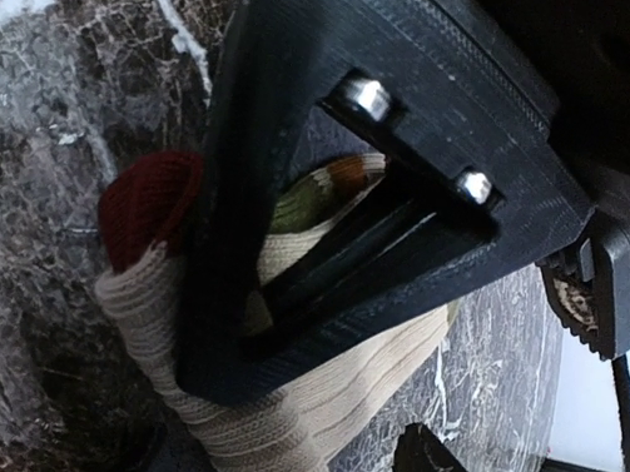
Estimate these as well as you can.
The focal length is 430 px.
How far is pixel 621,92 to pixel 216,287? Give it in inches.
Roughly 2.5 in.
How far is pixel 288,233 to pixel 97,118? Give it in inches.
Roughly 2.1 in.
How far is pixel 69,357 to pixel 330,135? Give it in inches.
Roughly 3.8 in.
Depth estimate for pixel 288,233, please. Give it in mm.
Close to 105 mm.
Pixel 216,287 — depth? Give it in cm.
It's roughly 6.4 cm from the lens.
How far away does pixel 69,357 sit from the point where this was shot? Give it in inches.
Pixel 69,357 sits about 3.0 in away.
